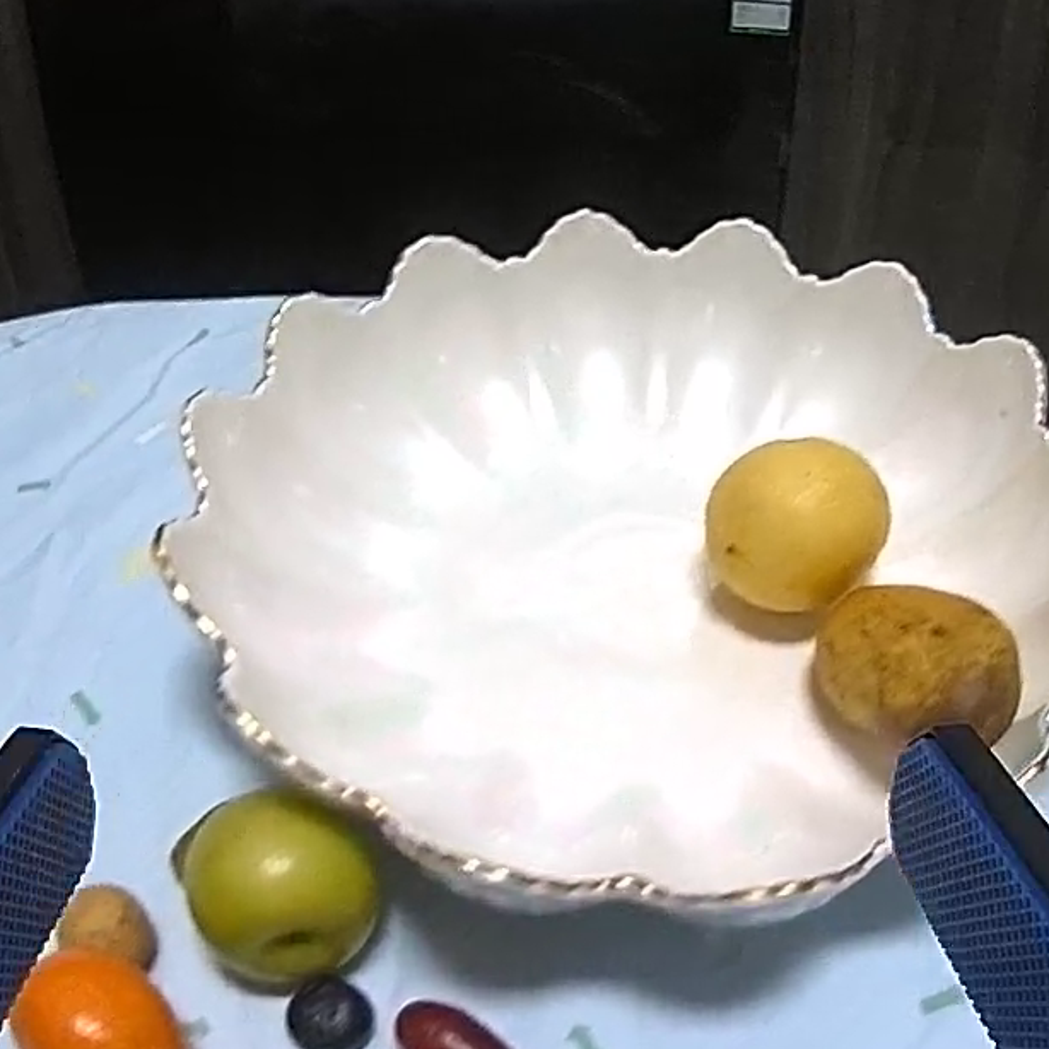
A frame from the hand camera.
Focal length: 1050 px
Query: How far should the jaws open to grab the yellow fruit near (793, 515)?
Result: 6cm.
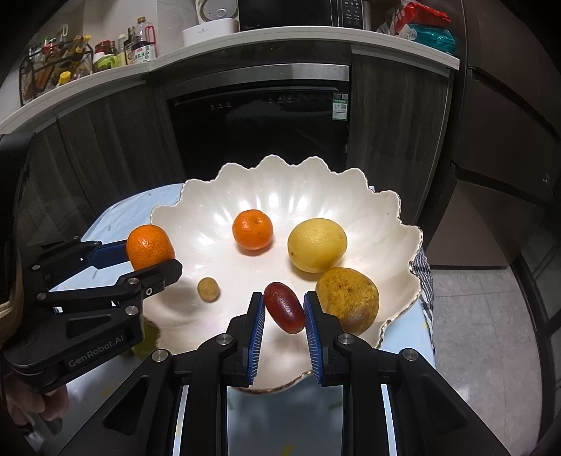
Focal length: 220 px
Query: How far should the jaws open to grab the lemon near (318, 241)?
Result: 6cm.
